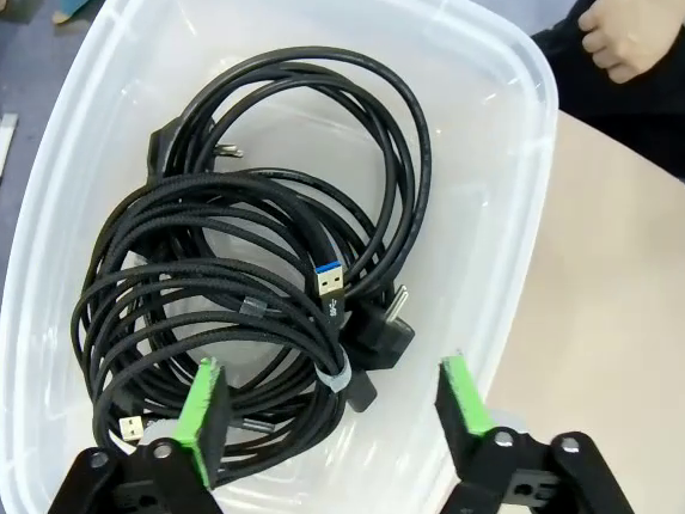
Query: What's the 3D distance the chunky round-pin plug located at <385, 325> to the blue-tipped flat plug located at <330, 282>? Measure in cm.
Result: 4.7 cm.
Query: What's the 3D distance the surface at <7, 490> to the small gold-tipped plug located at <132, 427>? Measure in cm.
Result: 8.3 cm.
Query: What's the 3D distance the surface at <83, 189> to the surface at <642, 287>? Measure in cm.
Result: 40.2 cm.
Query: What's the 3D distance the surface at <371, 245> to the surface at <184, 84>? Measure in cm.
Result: 15.1 cm.
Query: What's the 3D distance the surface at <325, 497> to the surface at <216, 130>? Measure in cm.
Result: 25.7 cm.
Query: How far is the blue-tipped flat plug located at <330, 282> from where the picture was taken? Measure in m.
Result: 0.195 m.
